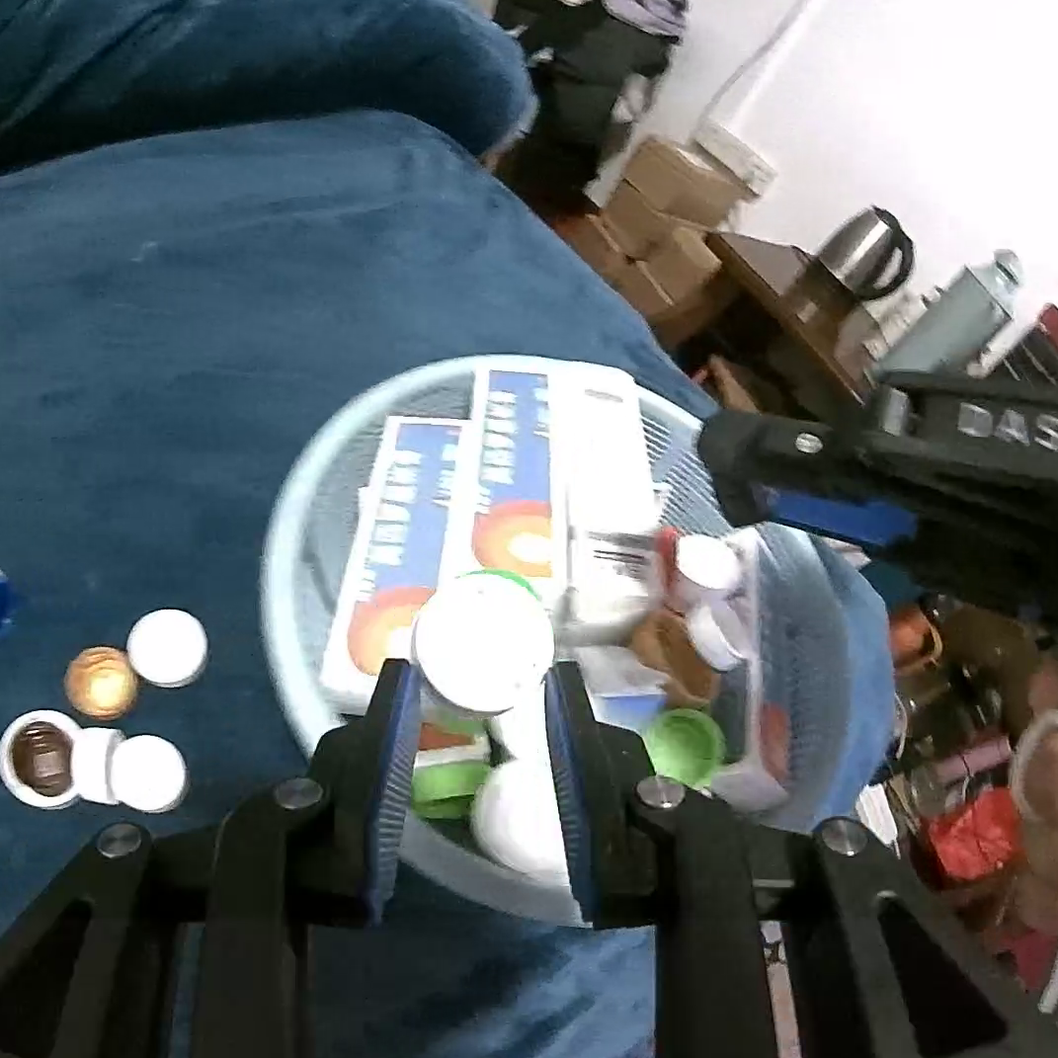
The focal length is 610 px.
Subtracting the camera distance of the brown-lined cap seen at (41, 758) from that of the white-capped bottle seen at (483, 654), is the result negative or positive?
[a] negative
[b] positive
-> [a]
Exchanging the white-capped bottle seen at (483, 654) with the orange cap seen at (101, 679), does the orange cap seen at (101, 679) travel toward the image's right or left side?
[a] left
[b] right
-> [b]
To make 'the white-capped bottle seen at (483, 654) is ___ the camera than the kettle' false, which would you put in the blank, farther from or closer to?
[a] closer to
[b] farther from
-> [b]
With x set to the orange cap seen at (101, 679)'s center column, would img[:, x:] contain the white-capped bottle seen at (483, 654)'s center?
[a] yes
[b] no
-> [a]
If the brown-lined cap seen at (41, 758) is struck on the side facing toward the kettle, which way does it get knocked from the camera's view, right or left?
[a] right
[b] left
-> [b]
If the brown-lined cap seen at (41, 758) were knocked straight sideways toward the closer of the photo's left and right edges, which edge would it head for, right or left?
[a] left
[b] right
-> [a]
